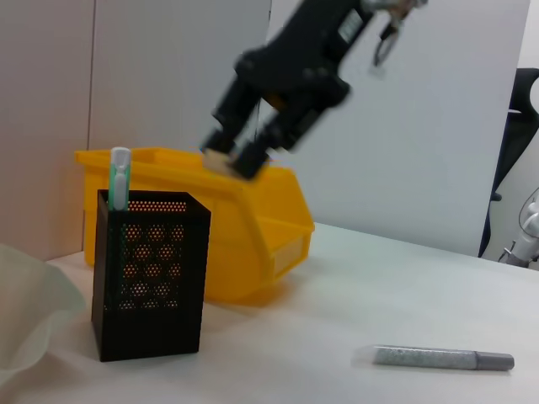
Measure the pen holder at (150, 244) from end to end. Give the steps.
True size ≈ 12.9 cm
Edges: (146, 357), (154, 192)
Size in pixels = √((154 - 146)² + (357 - 192)²) = 165 px
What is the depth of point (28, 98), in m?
0.488
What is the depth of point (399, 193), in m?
0.845
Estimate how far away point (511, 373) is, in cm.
41.8
